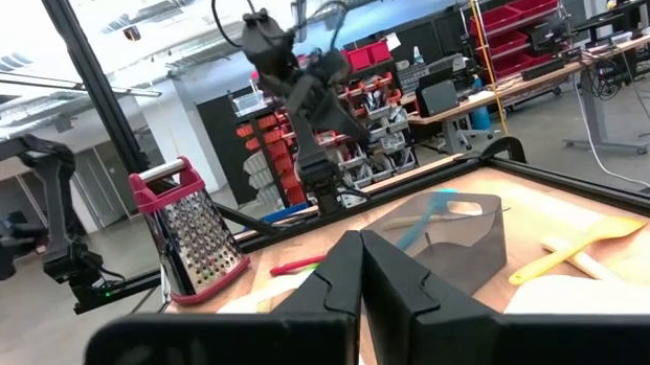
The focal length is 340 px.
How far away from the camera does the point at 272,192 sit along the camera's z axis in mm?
3182

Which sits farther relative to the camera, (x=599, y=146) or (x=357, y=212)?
(x=599, y=146)

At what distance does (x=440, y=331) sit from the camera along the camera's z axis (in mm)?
49

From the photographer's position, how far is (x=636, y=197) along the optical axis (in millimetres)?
421

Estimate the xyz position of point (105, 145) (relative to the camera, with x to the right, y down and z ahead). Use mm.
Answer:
(-3209, -533, 4946)

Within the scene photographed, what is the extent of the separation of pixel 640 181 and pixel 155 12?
16.772ft

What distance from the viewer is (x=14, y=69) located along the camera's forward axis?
3.989 meters

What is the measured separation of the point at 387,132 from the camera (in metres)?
2.474

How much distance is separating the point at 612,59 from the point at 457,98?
4.240ft

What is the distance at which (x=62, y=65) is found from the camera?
4.311 meters

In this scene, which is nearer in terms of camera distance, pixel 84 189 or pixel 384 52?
pixel 384 52

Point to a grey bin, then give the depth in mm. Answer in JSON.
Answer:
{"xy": [461, 235], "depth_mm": 472}

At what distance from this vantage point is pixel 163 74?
16.912ft

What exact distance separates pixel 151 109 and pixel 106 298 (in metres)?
5.081

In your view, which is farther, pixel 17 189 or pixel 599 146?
pixel 17 189

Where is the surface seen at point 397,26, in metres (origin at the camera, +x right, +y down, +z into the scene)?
(1.042, -2.247, 4.924)

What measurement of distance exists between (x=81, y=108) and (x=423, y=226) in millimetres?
5763

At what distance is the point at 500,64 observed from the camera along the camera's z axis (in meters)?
4.567
